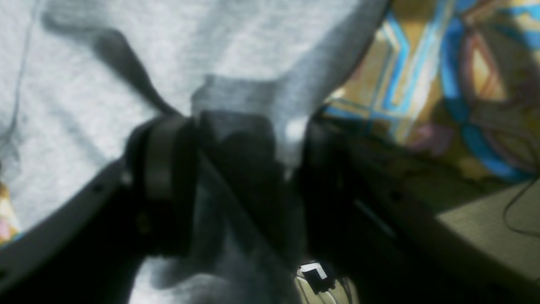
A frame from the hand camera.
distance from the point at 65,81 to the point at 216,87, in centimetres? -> I get 6 centimetres.
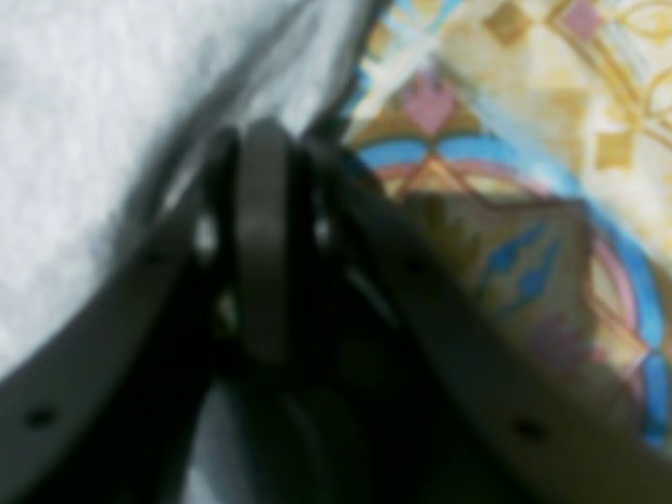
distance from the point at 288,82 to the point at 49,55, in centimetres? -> I get 5 centimetres.
